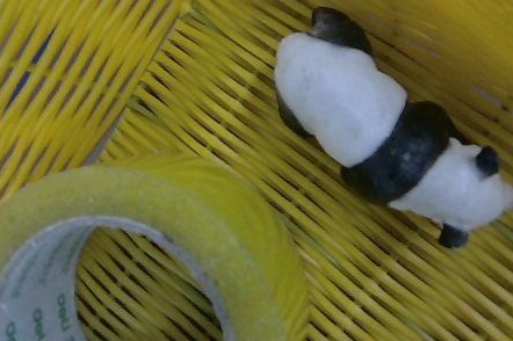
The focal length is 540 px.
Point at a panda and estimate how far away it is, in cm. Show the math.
Position in the image: (404, 157)
Opposite edges: (282, 40), (482, 224)
Size in the image = sqrt((482 - 282)^2 + (224 - 40)^2) = 272 px
Physical size ≈ 7.8 cm
Depth = focal length * physical size / size in the image = 540 * 7.8 / 272 = 15.5 cm
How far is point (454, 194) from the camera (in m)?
0.144
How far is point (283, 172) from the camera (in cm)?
20.0
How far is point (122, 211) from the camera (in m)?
0.158
